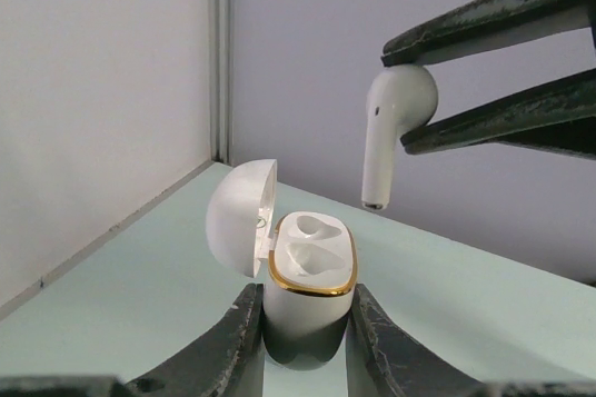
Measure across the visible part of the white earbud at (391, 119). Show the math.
Actual size ≈ 2.5 cm
Edges: (362, 177), (419, 67)
Size in the image = √((419 − 362)² + (177 − 67)²) = 124 px
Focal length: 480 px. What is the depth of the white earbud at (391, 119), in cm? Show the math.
Depth = focal length × actual size / size in the image = 480 × 2.5 / 124 = 9.7 cm
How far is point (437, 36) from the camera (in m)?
0.095
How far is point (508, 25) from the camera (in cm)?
9.5
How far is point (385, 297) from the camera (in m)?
0.658
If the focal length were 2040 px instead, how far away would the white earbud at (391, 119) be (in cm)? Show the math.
Depth = focal length × actual size / size in the image = 2040 × 2.5 / 124 = 41.1 cm
